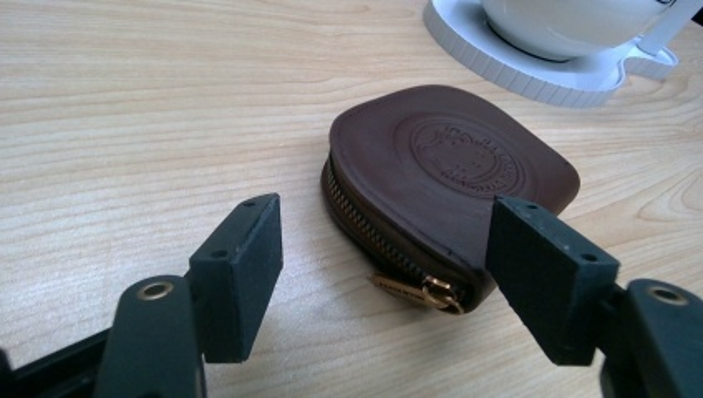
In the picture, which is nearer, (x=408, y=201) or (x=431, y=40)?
(x=408, y=201)

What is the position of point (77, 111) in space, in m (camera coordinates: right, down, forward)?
(-0.116, -0.037, 0.150)

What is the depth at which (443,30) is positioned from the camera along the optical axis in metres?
0.27

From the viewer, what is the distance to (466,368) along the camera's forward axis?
122 millimetres

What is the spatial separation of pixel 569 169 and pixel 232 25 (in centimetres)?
20.4

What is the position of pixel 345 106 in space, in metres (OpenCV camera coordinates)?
(-0.003, -0.050, 0.197)

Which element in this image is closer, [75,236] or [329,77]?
[75,236]

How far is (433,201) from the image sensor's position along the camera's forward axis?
123 mm

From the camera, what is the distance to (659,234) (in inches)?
7.55

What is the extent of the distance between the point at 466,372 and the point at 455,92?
128 millimetres

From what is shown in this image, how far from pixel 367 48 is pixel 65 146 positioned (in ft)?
0.59

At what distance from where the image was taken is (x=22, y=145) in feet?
0.44

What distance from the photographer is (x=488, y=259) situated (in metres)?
0.11

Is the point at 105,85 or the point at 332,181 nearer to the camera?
the point at 332,181

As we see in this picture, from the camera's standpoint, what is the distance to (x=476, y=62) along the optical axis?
25.4 centimetres

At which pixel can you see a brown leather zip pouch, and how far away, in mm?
(448, 174), 135 mm

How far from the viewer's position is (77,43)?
0.18 meters

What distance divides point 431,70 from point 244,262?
214 mm
